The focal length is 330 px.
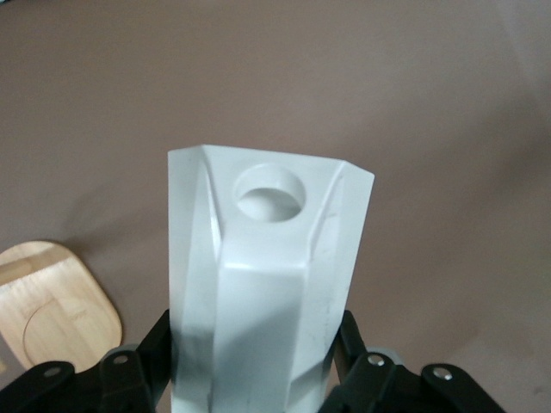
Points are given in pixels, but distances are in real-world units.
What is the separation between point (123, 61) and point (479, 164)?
0.651 metres

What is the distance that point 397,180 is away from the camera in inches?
23.60

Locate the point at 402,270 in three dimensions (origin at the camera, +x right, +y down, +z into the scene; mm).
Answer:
(226, 110, 605)

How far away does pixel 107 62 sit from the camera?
49.4 centimetres

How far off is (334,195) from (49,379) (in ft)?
0.355

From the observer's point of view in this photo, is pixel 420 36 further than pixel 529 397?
No

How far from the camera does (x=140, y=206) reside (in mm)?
509

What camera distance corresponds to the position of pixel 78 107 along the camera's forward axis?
1.597 feet

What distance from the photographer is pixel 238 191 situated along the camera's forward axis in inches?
4.74

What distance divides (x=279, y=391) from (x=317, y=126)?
0.495 meters

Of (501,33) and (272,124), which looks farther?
(501,33)

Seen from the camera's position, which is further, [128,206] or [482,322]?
[482,322]

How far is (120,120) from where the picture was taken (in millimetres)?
500

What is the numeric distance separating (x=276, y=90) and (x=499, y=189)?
0.474m

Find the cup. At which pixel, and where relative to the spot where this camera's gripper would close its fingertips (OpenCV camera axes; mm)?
[268, 285], offset (7, -38, -55)

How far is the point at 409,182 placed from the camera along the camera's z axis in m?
0.605

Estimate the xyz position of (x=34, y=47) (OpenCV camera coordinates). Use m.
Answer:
(-0.348, -0.232, 0.472)

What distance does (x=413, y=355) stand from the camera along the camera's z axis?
61.4 cm
